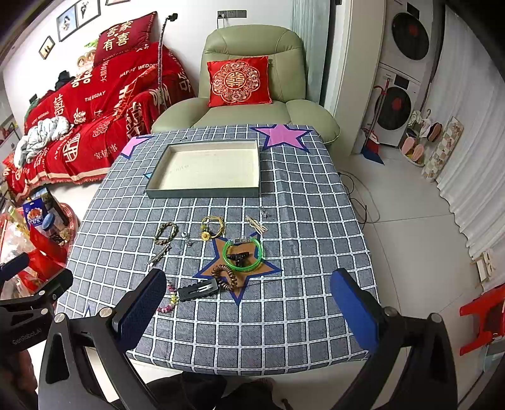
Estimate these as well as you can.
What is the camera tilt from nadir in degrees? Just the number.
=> 39
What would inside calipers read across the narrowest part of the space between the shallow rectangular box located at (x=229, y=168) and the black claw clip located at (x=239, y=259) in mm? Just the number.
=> 141
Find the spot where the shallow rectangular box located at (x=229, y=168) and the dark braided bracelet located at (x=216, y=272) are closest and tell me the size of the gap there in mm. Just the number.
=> 168
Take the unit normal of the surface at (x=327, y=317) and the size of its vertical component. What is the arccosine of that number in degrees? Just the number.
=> 0
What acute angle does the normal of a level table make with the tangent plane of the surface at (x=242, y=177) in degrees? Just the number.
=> 89
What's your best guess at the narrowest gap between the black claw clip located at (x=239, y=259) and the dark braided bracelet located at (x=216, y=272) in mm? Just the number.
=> 16
